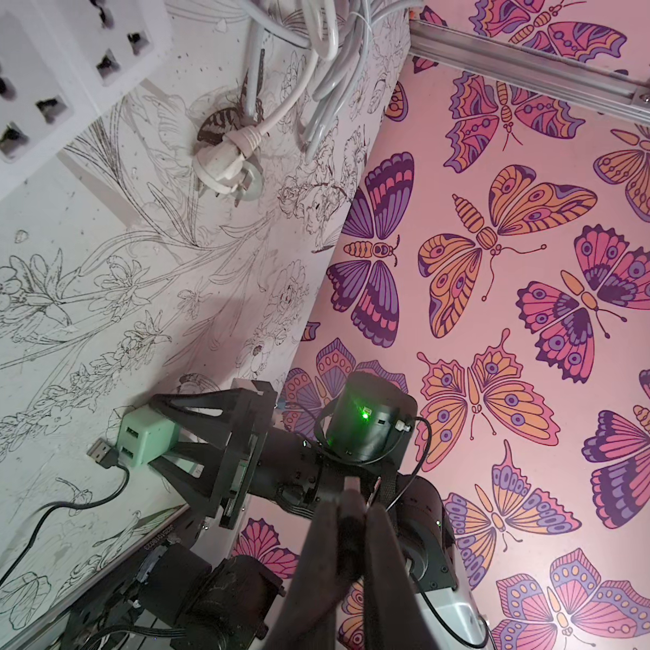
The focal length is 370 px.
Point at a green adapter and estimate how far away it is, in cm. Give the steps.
Position in the image: (144, 436)
Edges: (120, 424), (163, 453)
Apparent span = √((163 - 120)² + (453 - 424)²) = 52 px
Actual span ≈ 4.3 cm
Distance = focal length · actual span / apparent span = 370 · 4.3 / 52 = 30.6 cm
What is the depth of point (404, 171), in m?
0.661
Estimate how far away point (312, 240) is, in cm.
53.2
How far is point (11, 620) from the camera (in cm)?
26.6
